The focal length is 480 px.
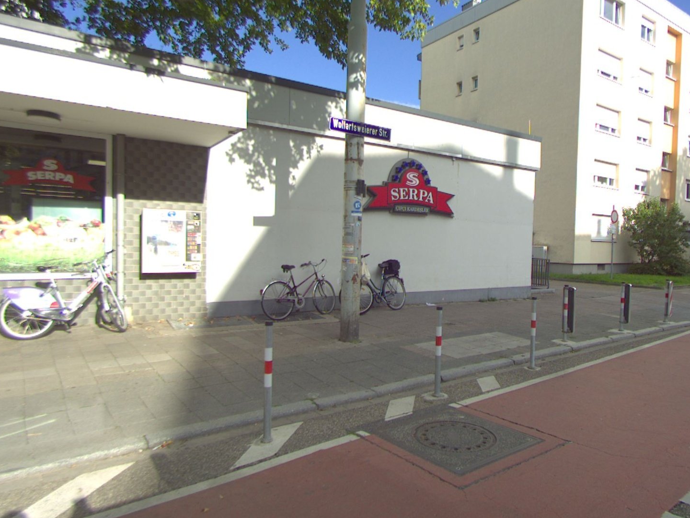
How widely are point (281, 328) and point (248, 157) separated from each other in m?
3.22

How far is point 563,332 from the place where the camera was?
8.39 m

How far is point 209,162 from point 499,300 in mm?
7806

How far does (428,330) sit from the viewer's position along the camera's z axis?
319 inches

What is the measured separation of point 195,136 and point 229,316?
3.08 meters

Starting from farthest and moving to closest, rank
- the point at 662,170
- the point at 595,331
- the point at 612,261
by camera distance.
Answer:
the point at 662,170
the point at 612,261
the point at 595,331

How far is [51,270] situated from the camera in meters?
7.23

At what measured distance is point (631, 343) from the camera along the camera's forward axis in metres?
7.81

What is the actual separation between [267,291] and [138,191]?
268cm

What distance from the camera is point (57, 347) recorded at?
6432mm

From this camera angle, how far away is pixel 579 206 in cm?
2280

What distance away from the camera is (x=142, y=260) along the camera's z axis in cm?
808

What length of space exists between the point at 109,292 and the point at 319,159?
14.8ft

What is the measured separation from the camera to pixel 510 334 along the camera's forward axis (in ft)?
26.4

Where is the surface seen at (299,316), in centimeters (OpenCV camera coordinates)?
(-86, 107, 931)

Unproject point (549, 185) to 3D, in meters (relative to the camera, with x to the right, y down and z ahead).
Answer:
(10.75, -3.71, 24.15)

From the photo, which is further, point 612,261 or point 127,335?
point 612,261

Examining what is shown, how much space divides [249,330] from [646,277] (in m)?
19.4

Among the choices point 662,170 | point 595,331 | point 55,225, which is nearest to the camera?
point 55,225

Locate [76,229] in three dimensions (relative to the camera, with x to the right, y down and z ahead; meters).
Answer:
(-4.15, -0.44, 7.74)

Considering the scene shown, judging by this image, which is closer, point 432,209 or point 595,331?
point 595,331

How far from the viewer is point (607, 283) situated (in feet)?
62.8

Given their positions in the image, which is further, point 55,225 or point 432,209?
point 432,209
